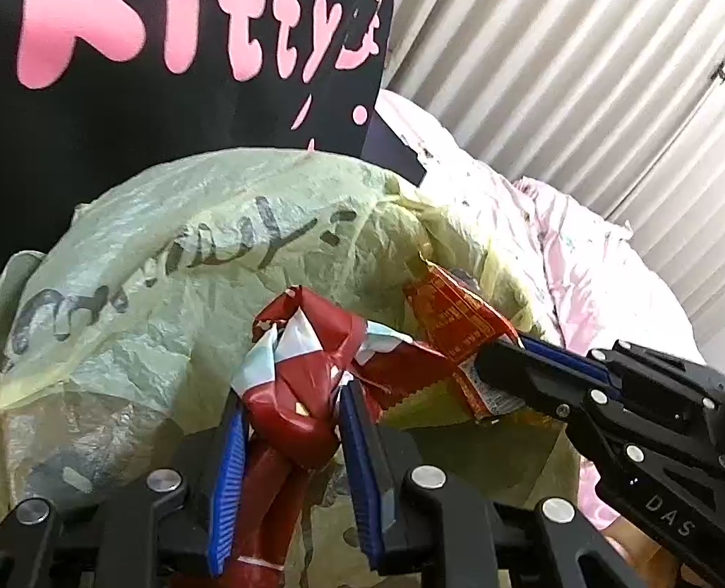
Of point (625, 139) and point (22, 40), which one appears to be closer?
point (22, 40)

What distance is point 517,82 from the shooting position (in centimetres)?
159.2

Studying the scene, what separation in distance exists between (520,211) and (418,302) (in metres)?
1.35

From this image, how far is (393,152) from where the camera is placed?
2.847 ft

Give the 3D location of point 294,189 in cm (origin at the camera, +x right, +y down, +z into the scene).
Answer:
(-2.5, -3.9, 15.7)

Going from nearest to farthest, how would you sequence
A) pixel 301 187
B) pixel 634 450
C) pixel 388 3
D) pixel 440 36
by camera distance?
pixel 634 450 < pixel 301 187 < pixel 388 3 < pixel 440 36

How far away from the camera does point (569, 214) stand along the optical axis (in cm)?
141.9

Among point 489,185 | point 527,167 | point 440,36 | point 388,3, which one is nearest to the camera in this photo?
point 388,3

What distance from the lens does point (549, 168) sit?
180.5cm

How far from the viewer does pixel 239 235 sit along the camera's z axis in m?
0.14

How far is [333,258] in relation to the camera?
165 mm

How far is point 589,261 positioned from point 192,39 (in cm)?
138.6

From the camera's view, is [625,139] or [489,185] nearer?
[489,185]

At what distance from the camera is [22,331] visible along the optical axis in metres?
0.08

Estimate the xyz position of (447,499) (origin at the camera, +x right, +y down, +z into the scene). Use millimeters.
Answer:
(17, 37, 72)

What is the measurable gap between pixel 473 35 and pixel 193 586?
1.88m

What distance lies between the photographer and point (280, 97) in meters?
0.25

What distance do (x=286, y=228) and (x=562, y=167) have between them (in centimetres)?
197.0

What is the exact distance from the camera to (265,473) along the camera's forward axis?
0.10m

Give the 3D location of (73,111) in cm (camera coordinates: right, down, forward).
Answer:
(-8.4, -5.6, 10.0)

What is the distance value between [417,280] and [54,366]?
5.70 inches

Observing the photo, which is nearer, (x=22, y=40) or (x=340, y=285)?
(x=22, y=40)

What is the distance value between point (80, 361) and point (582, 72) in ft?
6.48
